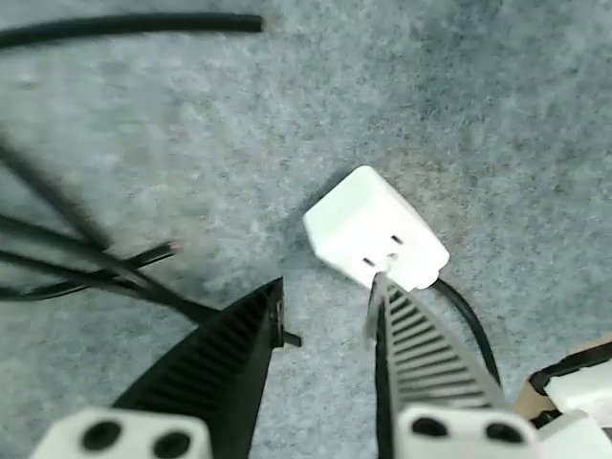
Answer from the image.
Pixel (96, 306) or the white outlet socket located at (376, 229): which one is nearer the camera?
The white outlet socket located at (376, 229).
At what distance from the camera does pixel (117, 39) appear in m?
0.118 metres.
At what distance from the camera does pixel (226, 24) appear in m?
0.119 metres.
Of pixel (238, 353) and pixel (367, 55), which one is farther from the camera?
Pixel (367, 55).
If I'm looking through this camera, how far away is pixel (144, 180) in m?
0.140 metres.
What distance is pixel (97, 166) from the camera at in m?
0.136 metres.
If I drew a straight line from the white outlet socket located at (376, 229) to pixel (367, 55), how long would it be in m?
0.053 metres.
